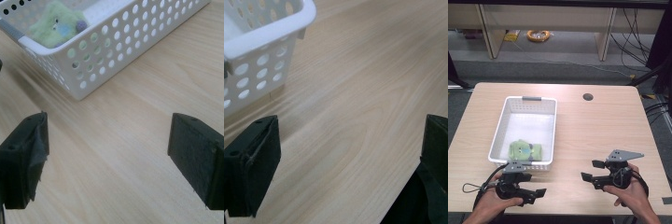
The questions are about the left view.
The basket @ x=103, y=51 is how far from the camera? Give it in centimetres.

It's 22.6 centimetres away.

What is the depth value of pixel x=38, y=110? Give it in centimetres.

About 25.8 centimetres from the camera.

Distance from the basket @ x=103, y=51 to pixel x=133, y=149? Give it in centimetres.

Approximately 11.1 centimetres.

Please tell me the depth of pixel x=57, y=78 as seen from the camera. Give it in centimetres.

Roughly 25.4 centimetres.

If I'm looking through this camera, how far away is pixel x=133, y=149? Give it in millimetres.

Close to 201 millimetres.

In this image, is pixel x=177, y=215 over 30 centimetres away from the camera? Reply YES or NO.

NO

